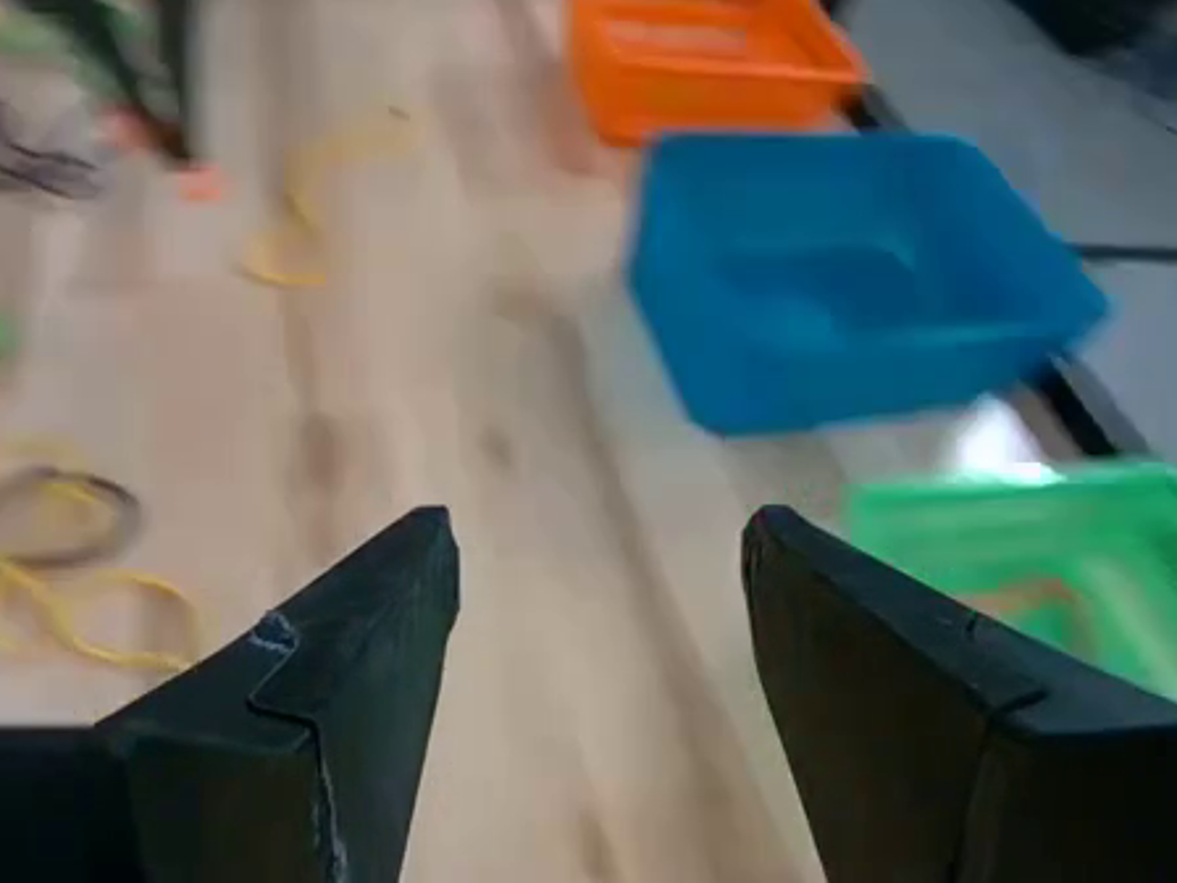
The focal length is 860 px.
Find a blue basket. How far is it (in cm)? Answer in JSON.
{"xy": [860, 287], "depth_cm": 43.8}
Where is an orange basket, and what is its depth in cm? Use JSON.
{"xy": [778, 77], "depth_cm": 44.3}
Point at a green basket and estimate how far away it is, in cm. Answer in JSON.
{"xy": [1094, 553], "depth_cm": 34.1}
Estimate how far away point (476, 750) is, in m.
0.262
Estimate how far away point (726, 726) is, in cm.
28.3
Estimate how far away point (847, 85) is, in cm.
45.6
